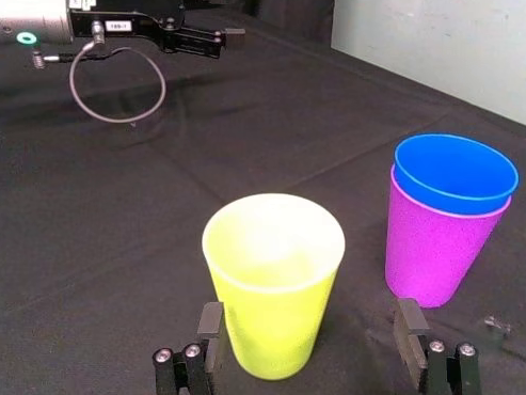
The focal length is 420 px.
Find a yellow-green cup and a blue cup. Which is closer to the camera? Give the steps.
Yellow-green cup: pixel (273, 246), depth: about 22.5 cm
Blue cup: pixel (451, 173), depth: about 26.0 cm
Compare the depths: 22.5 < 26.0
Answer: yellow-green cup
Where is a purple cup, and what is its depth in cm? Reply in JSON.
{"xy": [434, 246], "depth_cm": 22.1}
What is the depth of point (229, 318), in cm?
19.2
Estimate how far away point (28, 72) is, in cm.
56.1
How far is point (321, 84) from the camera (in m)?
0.552
